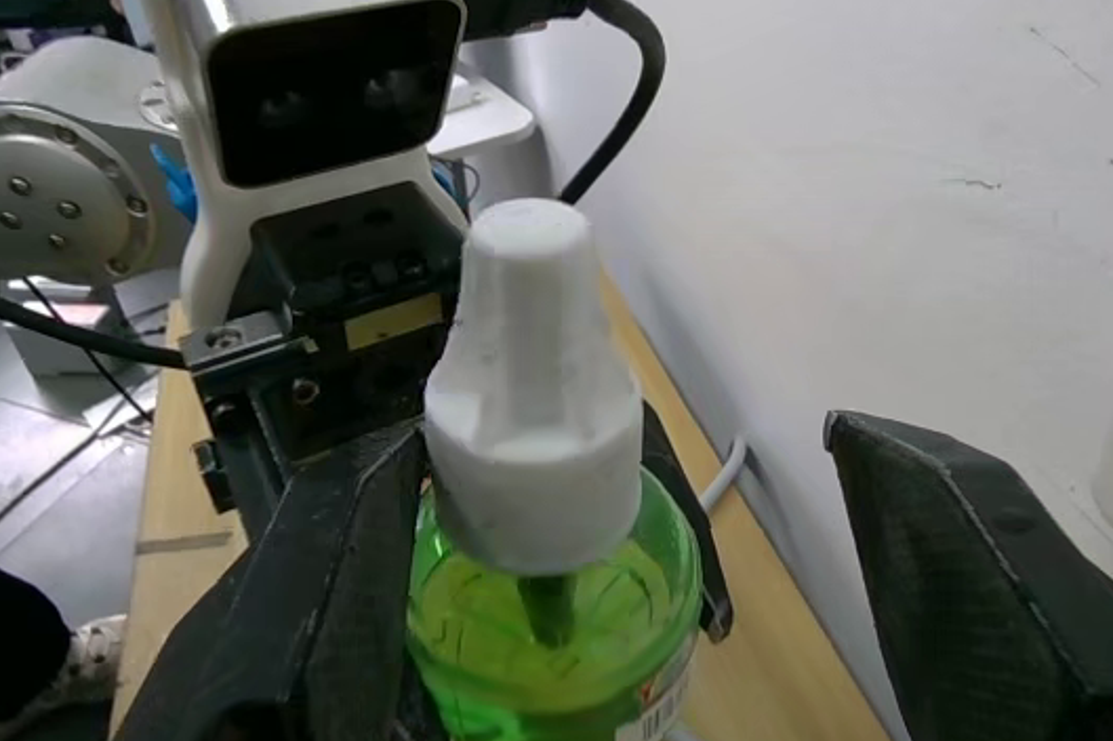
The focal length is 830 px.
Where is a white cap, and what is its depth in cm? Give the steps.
Position in the image: (531, 382)
Edges: (533, 198), (533, 575)
Size in pixels = 575 - 198 = 377 px
Actual size ≈ 4.5 cm
Distance from the camera = focal length * actual size / size in pixels = 830 * 4.5 / 377 = 9.9 cm
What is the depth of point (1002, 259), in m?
0.25
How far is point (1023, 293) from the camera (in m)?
0.24
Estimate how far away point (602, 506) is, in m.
0.10
